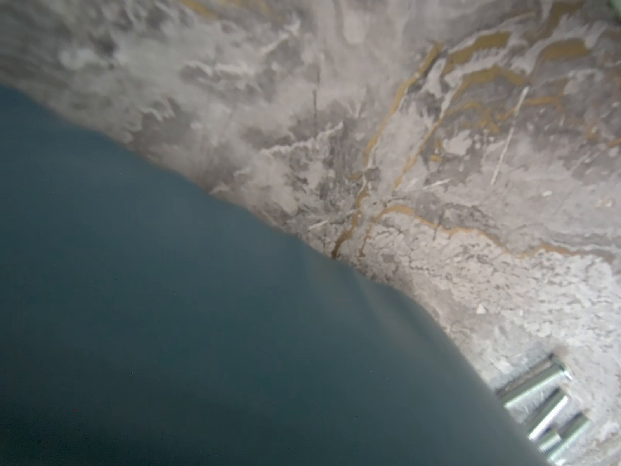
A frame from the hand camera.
Query: How much should the hand move in the plane normal to the approach direction to point right at the thin silver-grey metal screw @ x=557, y=402? I need it in cm. Roughly is fine.
Result: It needs 10 cm to the right and 3 cm down.
Query: How far into the scene is the thin silver-grey metal screw @ x=557, y=402, counting from the camera? I need it in cm. Roughly is fine.
Result: Approximately 12 cm.
